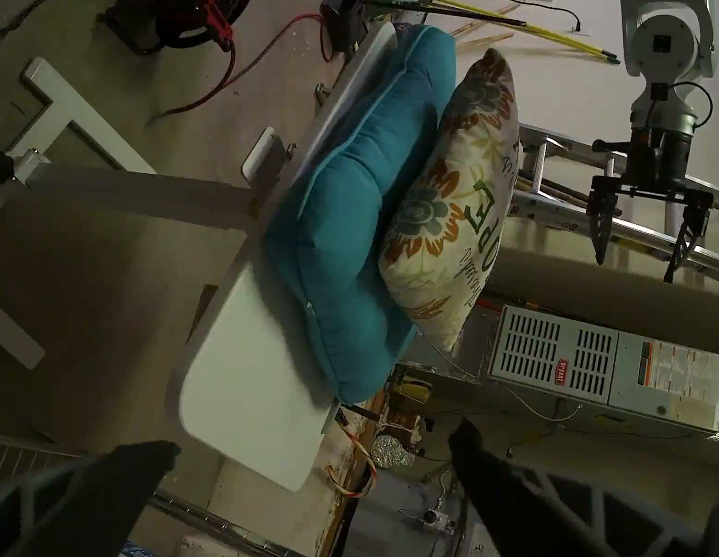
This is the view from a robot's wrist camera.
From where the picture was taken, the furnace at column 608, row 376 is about 1.85 m away.
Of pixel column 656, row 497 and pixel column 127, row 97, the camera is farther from pixel column 656, row 497.
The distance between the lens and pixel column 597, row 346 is 1.91 m.
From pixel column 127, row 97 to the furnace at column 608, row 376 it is 2.01 m.
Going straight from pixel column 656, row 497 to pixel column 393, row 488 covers 1.45 m.
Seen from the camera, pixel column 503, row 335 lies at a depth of 2.00 m.
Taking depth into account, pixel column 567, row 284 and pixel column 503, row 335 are 0.47 m apart.
